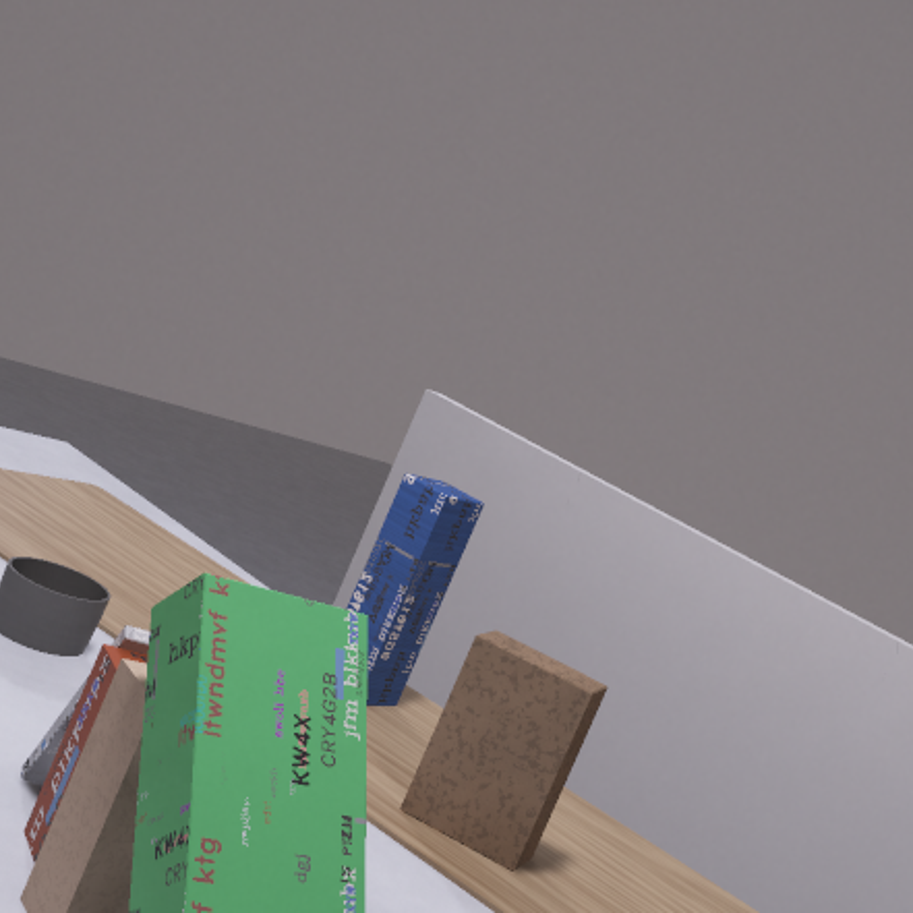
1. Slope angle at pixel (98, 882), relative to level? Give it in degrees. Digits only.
90
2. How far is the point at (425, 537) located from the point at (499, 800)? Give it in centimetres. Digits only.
18.9
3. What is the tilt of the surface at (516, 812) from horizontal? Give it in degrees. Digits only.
90
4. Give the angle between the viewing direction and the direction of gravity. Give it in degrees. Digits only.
83
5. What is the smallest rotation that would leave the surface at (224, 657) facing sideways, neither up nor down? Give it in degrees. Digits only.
42
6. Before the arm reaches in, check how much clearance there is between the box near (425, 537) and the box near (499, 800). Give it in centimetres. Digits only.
12.0
